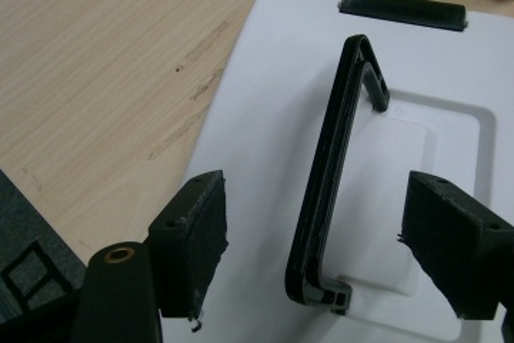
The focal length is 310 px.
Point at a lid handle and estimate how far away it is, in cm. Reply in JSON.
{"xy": [336, 165], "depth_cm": 10.8}
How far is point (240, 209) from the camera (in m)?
0.150
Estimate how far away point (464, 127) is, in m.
0.158
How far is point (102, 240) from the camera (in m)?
0.174
